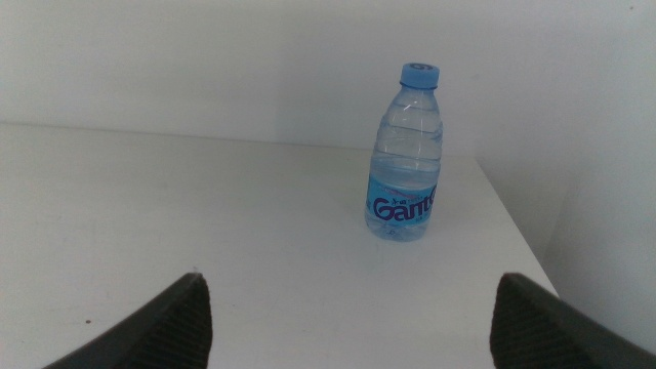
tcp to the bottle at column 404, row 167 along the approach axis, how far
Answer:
Around 29.2 centimetres to go.
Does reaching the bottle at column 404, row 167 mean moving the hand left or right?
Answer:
Should be right.
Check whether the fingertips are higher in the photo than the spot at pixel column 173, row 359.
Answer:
Yes.
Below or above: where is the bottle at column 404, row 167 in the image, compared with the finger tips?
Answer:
In the image, the bottle at column 404, row 167 is above the finger tips.
